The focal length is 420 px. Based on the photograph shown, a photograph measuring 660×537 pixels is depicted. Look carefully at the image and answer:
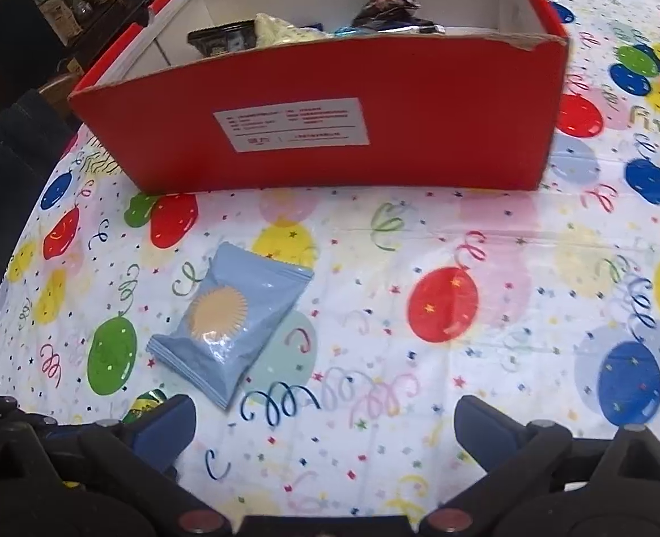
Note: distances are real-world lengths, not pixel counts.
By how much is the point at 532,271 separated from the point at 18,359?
1.192 ft

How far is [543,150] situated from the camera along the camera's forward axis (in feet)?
0.655

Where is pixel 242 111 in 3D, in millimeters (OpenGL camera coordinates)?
(-47, 85, -213)

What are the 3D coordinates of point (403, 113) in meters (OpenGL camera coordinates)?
(0.036, 0.078, -0.199)

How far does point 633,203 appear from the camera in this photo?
21.1 cm

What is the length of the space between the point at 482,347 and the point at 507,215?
0.079 meters

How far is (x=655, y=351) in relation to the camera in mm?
168

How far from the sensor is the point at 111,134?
24.1 centimetres

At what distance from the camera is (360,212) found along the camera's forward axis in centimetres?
24.7

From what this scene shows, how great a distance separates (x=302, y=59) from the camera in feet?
0.582

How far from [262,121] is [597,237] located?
20.0 cm

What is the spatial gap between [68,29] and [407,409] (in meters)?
2.731

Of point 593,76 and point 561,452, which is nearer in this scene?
point 561,452

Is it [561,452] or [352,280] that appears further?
[352,280]

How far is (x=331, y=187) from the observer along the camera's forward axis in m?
0.263

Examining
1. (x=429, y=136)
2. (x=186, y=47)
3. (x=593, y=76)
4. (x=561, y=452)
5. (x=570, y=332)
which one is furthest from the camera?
(x=186, y=47)

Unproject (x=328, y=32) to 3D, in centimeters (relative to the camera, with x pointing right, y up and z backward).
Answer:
(-0.1, 23.2, -36.8)

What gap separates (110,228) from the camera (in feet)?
0.981

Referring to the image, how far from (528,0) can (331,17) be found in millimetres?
226

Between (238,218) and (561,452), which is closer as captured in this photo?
(561,452)

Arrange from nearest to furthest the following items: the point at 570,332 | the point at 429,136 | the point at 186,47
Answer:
the point at 570,332 < the point at 429,136 < the point at 186,47

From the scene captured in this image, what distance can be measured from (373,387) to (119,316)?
173 millimetres

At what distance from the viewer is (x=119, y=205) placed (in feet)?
1.017
